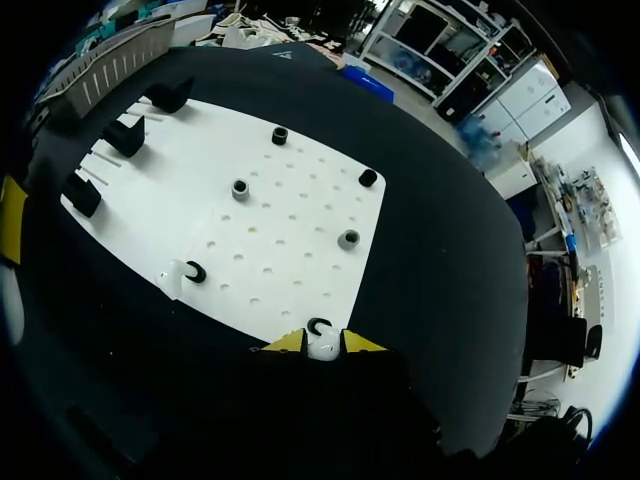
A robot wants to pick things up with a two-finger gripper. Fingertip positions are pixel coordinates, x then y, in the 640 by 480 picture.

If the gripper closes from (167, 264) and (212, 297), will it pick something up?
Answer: Yes

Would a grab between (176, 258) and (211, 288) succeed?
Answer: Yes

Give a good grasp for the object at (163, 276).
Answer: [[183, 249], [192, 317]]

